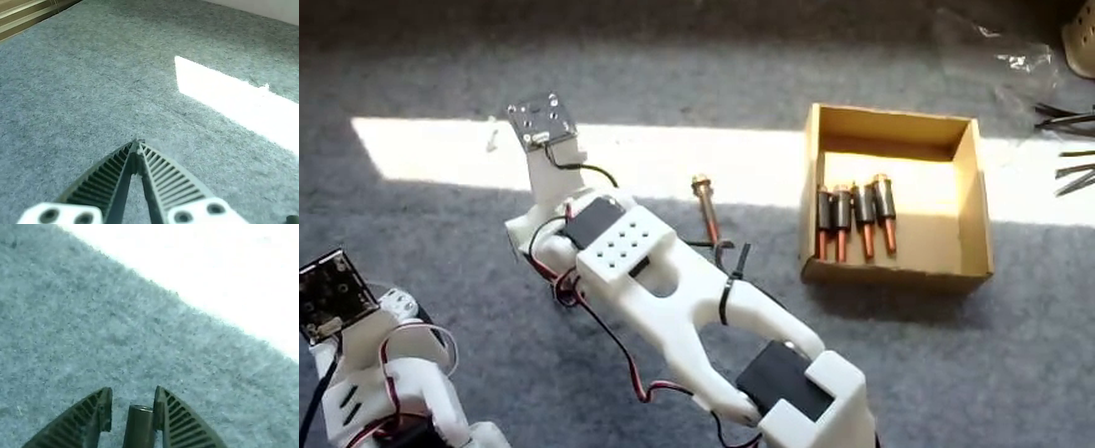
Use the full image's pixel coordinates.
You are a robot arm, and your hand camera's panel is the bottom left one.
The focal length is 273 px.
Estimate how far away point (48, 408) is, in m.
0.180
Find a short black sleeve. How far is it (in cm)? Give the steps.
Pixel: (137, 435)
Edge pixels: (124, 435), (154, 440)
Apparent size = √((154 - 124)² + (440 - 435)²) = 30 px
Actual size ≈ 1.7 cm
Depth = focal length · actual size / apparent size = 273 · 1.7 / 30 = 15.5 cm
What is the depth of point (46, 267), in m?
0.191
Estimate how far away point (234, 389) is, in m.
0.158
